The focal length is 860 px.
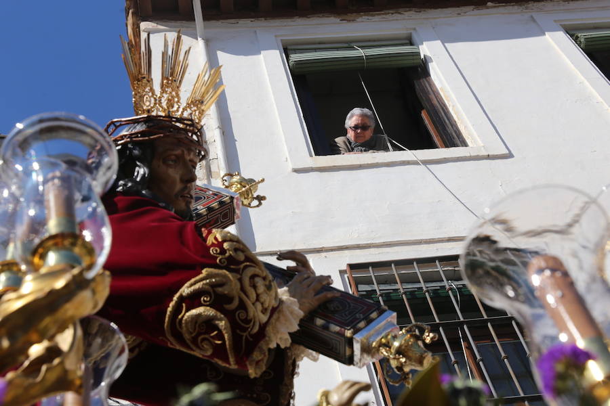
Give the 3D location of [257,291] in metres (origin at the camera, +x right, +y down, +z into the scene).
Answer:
(-0.16, 0.31, 2.99)

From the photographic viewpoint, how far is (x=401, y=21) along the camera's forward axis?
8266mm

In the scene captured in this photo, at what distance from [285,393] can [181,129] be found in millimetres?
1385

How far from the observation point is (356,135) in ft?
23.1

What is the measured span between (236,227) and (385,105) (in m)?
3.40

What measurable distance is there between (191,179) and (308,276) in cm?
80

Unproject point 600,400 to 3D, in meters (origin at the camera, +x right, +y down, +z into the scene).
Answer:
(0.55, 0.37, 1.60)

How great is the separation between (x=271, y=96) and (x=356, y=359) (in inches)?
164

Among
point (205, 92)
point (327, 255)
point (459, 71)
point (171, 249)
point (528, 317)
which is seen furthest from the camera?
point (459, 71)

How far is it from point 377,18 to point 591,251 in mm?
6686

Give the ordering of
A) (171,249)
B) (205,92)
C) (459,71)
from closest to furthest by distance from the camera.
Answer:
(171,249)
(205,92)
(459,71)

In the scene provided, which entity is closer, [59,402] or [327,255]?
[59,402]

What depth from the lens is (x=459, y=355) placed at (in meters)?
4.92

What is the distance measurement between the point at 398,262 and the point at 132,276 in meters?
2.80

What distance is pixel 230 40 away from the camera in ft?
25.3

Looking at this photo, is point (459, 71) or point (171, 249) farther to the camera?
point (459, 71)

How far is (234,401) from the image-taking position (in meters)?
3.19

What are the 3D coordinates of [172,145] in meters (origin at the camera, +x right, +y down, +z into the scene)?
(-0.61, -0.26, 3.93)

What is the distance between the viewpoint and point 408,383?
3.16 metres

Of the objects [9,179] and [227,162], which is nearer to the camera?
[9,179]

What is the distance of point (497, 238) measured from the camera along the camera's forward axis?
197cm

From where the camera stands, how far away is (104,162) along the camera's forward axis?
1.91m

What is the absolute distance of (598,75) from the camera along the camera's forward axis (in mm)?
7457
